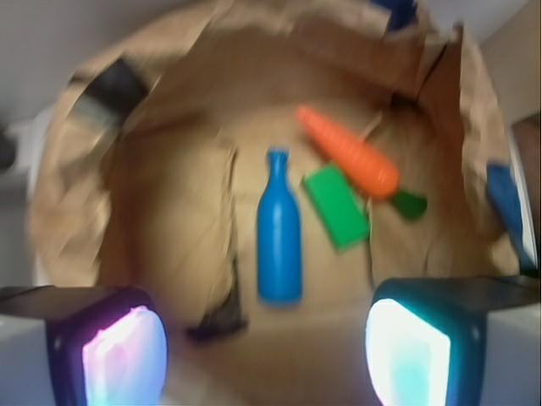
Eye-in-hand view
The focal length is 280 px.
- measured depth of pixel column 282, row 96: 22.9cm.
- pixel column 88, row 120 observed depth: 12.8cm.
- pixel column 311, row 108 camera depth: 23.4cm.
- pixel column 311, row 108 ↔ pixel column 35, row 213 distance: 20.5cm.
- deeper of pixel column 365, row 125 and pixel column 35, row 213: Pixel column 365, row 125.
